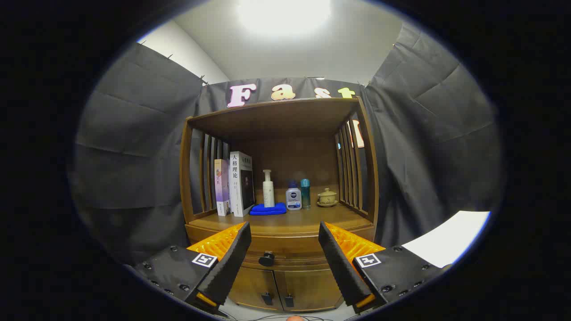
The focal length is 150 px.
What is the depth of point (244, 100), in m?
1.321
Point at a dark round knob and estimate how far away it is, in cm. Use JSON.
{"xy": [266, 260], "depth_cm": 26.6}
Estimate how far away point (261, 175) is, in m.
0.676
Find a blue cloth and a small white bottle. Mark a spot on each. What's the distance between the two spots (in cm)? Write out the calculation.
Blue cloth: pixel (258, 210), depth ≈ 50.3 cm
Small white bottle: pixel (292, 193), depth ≈ 55.1 cm
Difference in the image plane ≈ 13.8 cm
Depth difference = 55.1 − 50.3 = 4.8 cm
Distance = √(difference in the image plane² + depth difference²) = √(13.8² + 4.8²) = 14.6 cm
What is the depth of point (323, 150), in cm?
67.4
